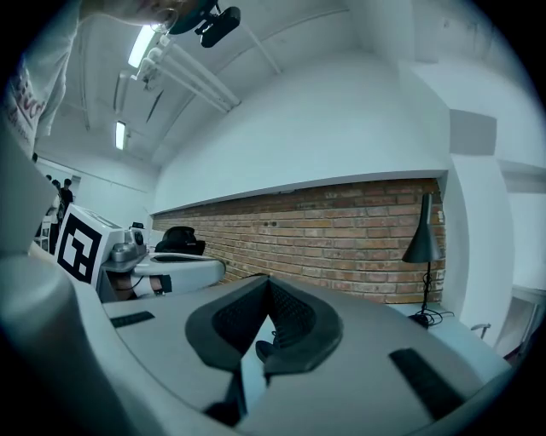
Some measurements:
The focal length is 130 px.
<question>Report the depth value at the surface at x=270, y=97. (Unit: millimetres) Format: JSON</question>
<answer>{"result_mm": 1062}</answer>
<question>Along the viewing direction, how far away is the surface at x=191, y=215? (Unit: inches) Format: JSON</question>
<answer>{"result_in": 64.0}</answer>
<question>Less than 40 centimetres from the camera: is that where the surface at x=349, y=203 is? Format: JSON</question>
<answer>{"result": false}</answer>
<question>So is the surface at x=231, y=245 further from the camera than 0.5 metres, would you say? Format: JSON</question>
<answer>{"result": true}</answer>
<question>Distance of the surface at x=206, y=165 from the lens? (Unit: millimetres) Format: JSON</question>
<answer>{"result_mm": 1383}</answer>
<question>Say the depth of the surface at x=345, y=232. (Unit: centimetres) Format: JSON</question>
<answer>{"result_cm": 66.5}</answer>
